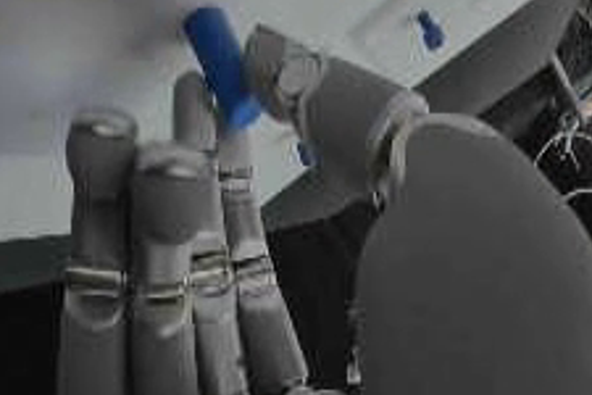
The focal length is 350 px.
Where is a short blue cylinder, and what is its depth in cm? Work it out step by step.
Location: (219, 59)
Edges: (200, 10), (249, 126)
Apparent size = sqrt((249 - 200)^2 + (126 - 10)^2) = 126 px
Actual size: about 4.4 cm
Depth = focal length * actual size / apparent size = 350 * 4.4 / 126 = 12.2 cm
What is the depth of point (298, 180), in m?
0.450
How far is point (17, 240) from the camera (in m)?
0.204
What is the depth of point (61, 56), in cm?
11.3
